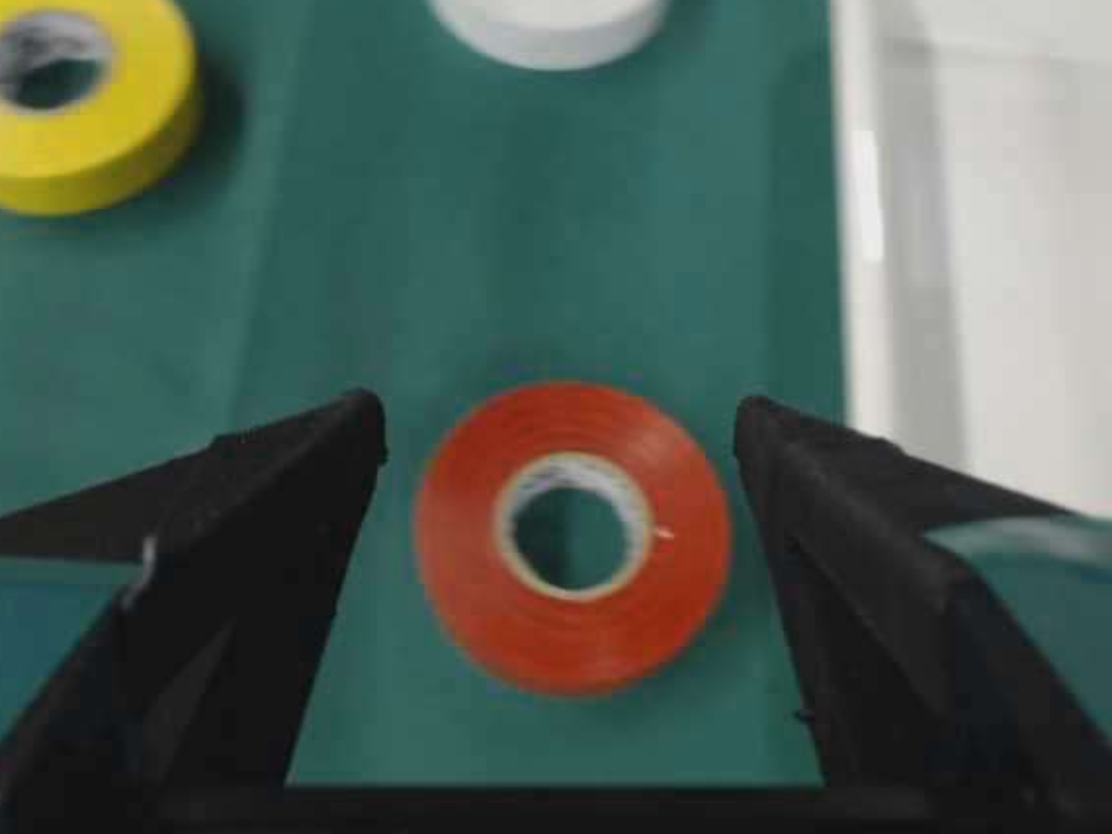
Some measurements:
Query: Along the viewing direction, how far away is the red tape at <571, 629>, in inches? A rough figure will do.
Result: 11 in
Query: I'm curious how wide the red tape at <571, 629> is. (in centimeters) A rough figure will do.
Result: 7 cm
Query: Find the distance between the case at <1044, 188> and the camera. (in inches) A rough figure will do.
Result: 15 in
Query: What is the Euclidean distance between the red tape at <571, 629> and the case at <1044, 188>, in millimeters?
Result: 198 mm
